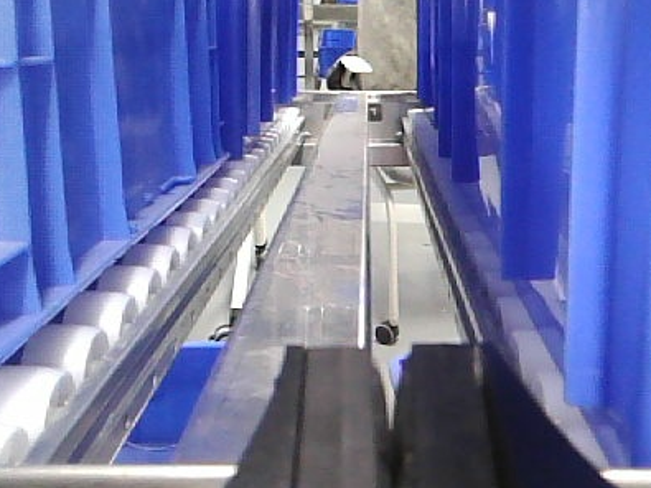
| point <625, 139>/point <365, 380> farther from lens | point <625, 139> |
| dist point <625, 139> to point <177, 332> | 27 centimetres |
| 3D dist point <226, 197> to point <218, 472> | 38 centimetres |
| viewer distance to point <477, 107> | 47 centimetres |
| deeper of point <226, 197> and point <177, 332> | point <226, 197> |
